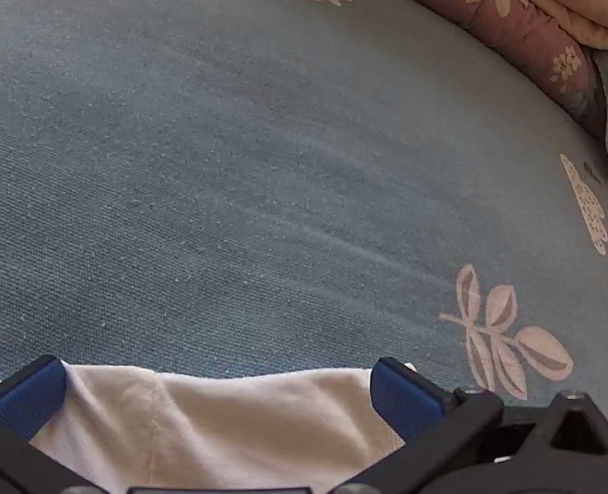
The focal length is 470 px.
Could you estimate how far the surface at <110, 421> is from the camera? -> 12.9 cm
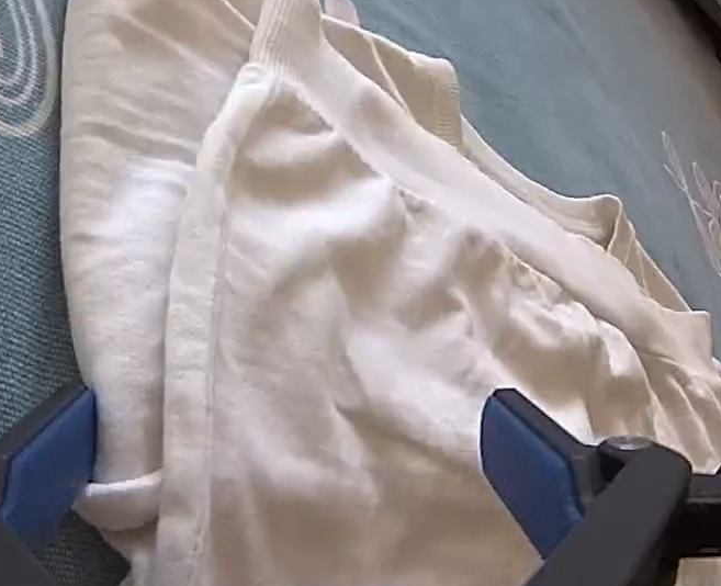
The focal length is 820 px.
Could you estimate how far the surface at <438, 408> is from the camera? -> 23.5 cm
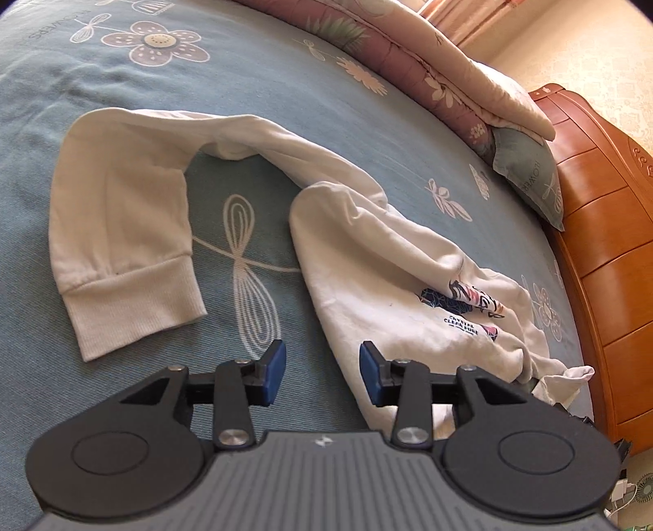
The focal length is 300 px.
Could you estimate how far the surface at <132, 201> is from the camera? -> 18.5 cm
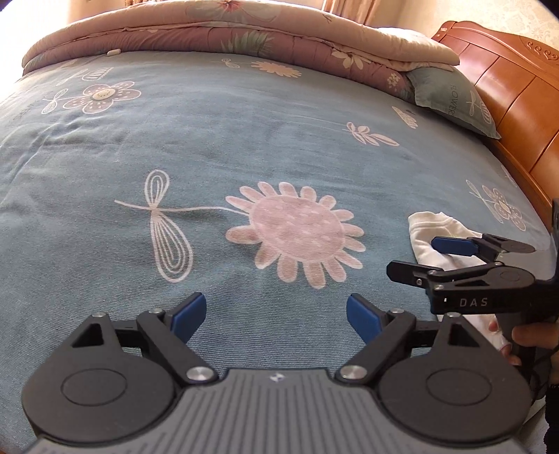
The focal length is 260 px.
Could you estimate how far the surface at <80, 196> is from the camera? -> 22.0 cm
